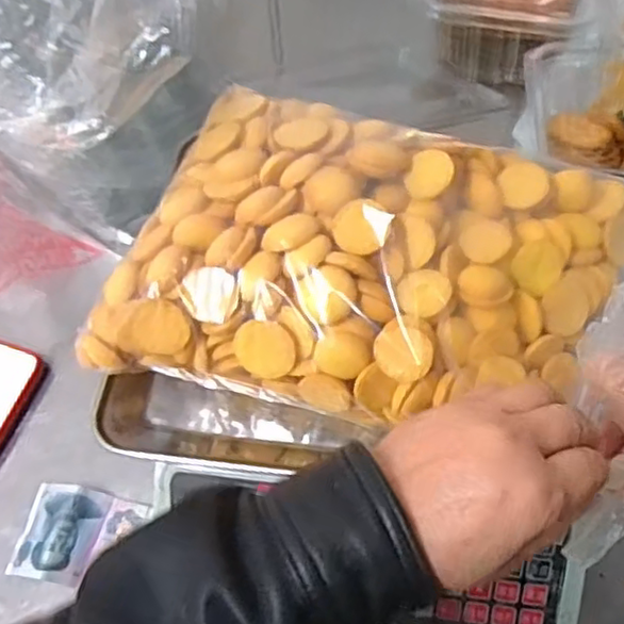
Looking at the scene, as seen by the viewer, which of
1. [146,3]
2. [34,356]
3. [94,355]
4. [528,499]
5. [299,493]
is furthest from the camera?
[34,356]

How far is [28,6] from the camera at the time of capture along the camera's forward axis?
1.369ft

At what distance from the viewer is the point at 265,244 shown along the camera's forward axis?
1.201 feet

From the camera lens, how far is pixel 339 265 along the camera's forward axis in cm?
34.8

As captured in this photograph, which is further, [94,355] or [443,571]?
[94,355]

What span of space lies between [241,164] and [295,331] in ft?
0.32

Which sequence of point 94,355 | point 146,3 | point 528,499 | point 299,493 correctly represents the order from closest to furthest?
point 528,499, point 299,493, point 146,3, point 94,355

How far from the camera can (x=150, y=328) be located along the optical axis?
1.252 ft

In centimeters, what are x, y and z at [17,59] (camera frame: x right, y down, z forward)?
(-15.2, -13.1, 43.1)

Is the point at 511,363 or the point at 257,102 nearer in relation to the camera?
the point at 511,363

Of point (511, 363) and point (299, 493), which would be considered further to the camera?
point (511, 363)

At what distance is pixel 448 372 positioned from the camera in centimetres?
34.1

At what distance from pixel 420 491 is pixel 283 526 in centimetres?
4.8

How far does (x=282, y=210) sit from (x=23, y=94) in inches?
6.66

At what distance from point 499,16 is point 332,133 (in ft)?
0.96

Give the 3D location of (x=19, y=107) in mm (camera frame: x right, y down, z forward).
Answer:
(-157, -109, 442)

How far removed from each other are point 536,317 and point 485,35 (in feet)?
1.21

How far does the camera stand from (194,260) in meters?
0.37

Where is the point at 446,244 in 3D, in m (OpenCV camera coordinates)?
(0.073, -0.035, 0.369)

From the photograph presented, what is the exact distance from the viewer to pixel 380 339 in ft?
1.11

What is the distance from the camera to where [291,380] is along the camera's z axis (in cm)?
36.4

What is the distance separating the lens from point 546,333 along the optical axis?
0.36 metres

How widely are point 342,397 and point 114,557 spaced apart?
14.8 cm
